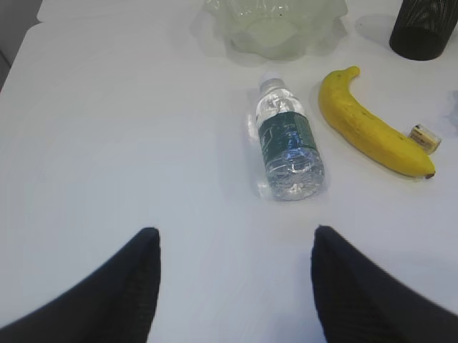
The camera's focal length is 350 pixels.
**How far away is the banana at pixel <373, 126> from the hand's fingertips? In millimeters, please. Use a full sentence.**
From the fingertips, the distance to the banana at pixel <373, 126> comes to 330 mm.

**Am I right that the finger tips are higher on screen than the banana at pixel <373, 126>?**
No.

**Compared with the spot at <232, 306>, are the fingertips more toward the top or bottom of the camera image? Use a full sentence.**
The fingertips are nearer the top of the camera image than the spot at <232, 306>.

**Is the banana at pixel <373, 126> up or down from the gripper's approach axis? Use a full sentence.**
In the tool frame, pointing straight at the banana at pixel <373, 126> requires the gripper to move down.

